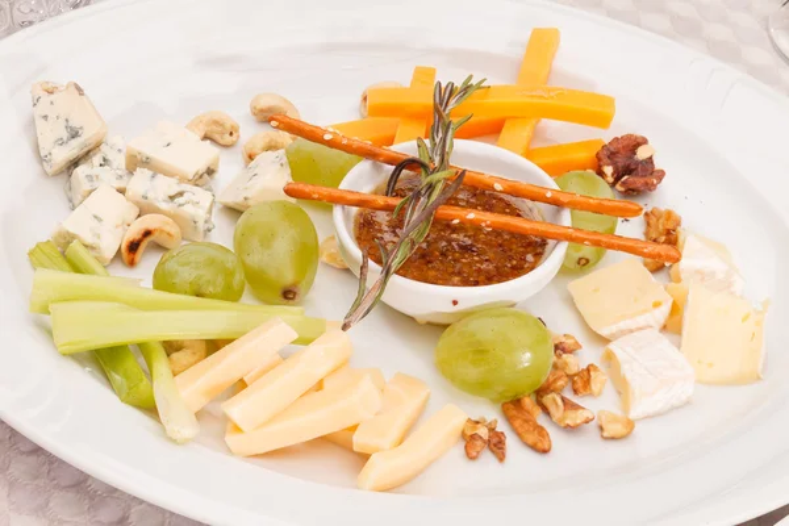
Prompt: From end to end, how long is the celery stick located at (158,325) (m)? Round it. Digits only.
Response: 0.07

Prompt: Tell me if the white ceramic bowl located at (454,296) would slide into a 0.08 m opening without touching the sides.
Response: yes

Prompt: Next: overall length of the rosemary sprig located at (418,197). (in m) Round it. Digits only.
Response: 0.08

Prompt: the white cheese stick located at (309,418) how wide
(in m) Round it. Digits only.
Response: 0.01

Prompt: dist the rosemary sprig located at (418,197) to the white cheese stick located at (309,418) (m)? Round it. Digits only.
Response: 0.07

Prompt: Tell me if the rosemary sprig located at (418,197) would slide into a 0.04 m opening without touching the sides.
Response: yes

